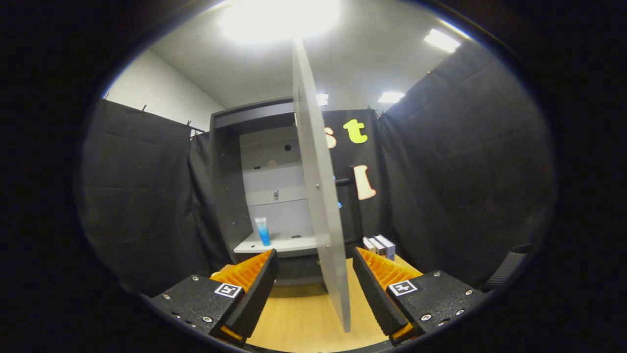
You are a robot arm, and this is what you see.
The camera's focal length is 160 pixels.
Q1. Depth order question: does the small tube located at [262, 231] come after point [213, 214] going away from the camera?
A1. no

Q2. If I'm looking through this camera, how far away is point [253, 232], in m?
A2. ~0.726 metres

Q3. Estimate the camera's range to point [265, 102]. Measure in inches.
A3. ~21.0 inches

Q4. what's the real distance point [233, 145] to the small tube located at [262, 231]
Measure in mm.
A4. ~492 millimetres

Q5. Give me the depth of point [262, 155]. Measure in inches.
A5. ~31.1 inches

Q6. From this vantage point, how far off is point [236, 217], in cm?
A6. ~61.0 centimetres

